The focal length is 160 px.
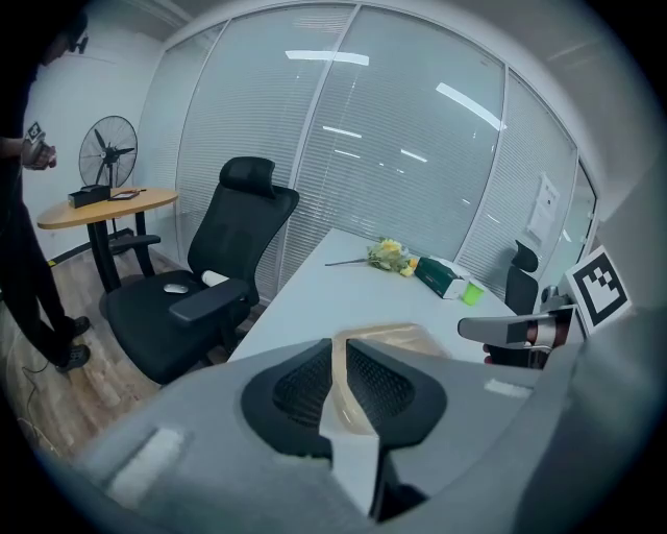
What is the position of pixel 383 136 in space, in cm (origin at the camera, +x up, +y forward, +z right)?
(65.8, 65.8, 24.4)

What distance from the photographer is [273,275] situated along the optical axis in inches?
40.80

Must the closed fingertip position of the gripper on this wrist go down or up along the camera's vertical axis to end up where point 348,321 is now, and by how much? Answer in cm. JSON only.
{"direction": "down", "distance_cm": 4.1}

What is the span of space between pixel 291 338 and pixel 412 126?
102.3 centimetres

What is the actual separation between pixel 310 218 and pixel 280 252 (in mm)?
290

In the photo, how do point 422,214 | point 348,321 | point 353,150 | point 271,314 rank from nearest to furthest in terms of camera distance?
point 271,314
point 348,321
point 353,150
point 422,214

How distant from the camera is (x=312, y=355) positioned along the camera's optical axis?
84 millimetres

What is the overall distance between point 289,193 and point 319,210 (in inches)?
8.59

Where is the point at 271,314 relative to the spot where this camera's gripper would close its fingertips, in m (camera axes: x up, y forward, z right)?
(-0.020, 0.106, -0.102)

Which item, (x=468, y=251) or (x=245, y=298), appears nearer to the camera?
(x=245, y=298)

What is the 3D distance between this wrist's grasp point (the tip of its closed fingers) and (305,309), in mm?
150

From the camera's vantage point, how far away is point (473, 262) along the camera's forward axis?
0.843 meters

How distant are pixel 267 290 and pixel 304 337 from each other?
1.008 metres

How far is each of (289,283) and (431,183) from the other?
87.9 cm

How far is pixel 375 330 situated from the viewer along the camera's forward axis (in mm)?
201

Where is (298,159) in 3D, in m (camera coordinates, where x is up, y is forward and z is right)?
(0.560, 0.735, -0.195)

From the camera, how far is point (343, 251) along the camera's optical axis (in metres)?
0.542

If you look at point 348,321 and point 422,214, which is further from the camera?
point 422,214

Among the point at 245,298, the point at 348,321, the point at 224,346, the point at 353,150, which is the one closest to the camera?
the point at 348,321

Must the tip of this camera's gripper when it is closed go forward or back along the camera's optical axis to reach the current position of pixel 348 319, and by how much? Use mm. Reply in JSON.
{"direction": "forward", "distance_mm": 145}

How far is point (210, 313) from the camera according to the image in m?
0.287

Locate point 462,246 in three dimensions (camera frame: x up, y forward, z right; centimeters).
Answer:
(10.8, 81.4, 77.9)

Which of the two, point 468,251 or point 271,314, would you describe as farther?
point 468,251

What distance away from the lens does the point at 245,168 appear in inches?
23.56

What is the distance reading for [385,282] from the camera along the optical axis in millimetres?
422

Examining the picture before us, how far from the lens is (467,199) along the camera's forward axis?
2.342ft

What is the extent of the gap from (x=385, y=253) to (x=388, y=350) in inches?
16.39
